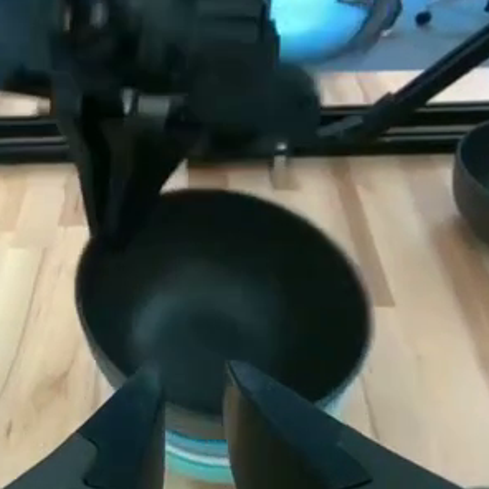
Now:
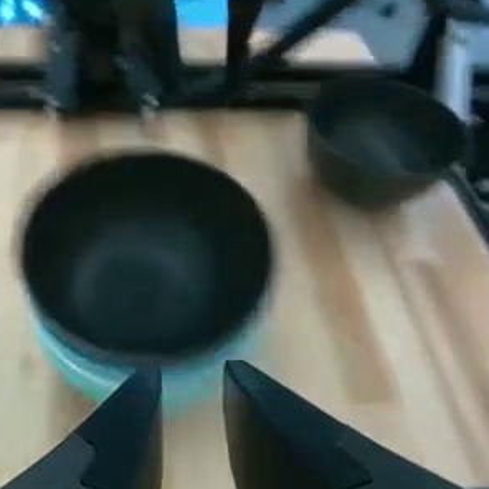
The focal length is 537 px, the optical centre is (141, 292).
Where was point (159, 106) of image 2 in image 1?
[290, 153]
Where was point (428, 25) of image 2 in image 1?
out of view
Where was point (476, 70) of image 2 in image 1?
out of view
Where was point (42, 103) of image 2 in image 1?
hidden
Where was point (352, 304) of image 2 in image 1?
out of view
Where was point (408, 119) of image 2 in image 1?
out of view
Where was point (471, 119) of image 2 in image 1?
out of view
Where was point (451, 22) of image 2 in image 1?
out of view
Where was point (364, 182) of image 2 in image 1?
out of view
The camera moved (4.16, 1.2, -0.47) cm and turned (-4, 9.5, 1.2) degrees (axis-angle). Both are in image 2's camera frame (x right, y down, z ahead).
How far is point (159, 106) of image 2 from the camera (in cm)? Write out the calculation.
Same point in image 1: (290, 153)
Lens distortion: small
Corrected for the turn = (290, 153) rotated by (4, -9.5, -1.2) degrees = (196, 115)
Disparity in x = 196 - 159 = 37 px
Pixels from centre = 196 - 141 = 55 px
Depth = (focal length * move right - pixels from centre * move ahead) / disparity = (537 * 4.16 - 55 * (-0.47)) / 37 = (2233.92 - (-25.85)) / 37 = 2259.77 / 37 = 61.1 cm
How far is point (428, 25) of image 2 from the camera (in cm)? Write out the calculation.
Same point in image 1: out of view, so can't triangulate
Depth: about 56.4 cm
